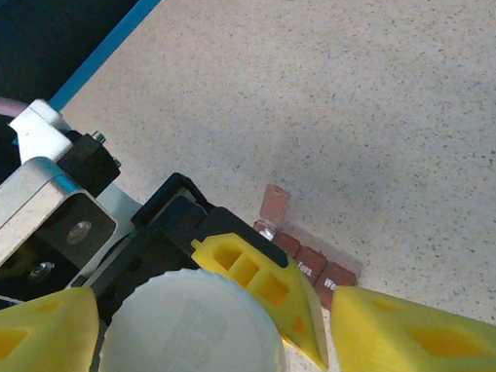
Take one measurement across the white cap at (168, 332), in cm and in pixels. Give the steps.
Physical span ≈ 3.9 cm
Edges: (106, 332), (277, 332)
Span in pixels = 277 - 106 = 171 px
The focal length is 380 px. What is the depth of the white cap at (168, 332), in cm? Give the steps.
Distance = focal length * physical span / span in pixels = 380 * 3.9 / 171 = 8.7 cm
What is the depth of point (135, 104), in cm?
61.7
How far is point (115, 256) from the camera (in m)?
0.174
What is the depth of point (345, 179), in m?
0.399
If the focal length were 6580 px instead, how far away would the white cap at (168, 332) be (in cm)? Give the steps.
Distance = focal length * physical span / span in pixels = 6580 * 3.9 / 171 = 150.1 cm
